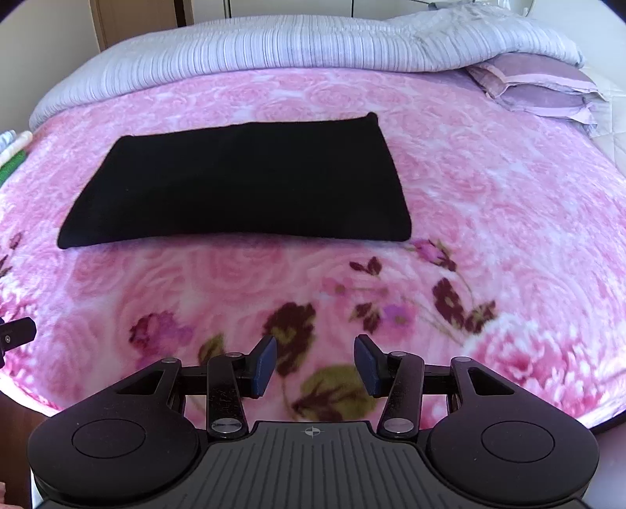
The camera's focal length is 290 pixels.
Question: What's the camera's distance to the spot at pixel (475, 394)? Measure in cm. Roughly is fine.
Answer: Maybe 6 cm.

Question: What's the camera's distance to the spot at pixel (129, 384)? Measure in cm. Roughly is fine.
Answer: Maybe 7 cm.

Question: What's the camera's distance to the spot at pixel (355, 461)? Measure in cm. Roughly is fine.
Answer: Maybe 5 cm.

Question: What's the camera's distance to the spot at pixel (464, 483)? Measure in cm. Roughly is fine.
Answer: Maybe 4 cm.

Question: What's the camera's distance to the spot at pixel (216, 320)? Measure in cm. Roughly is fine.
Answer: Maybe 23 cm.

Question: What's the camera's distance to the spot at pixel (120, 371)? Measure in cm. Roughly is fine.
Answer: Maybe 20 cm.

